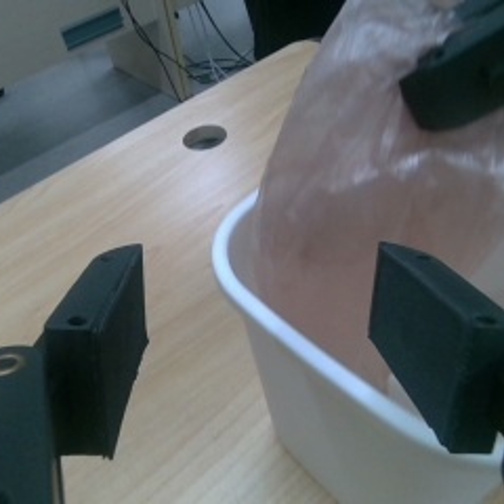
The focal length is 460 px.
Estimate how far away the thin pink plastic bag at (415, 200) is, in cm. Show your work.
True span ≈ 7.7 cm
Edge pixels: (288, 116), (489, 250)
Span in pixels = √((489 − 288)² + (250 − 116)²) = 242 px
Depth = focal length × true span ÷ span in pixels = 460 × 7.7 ÷ 242 = 14.6 cm
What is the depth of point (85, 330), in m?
0.068
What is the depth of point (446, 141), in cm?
12.9
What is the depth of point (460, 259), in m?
0.146
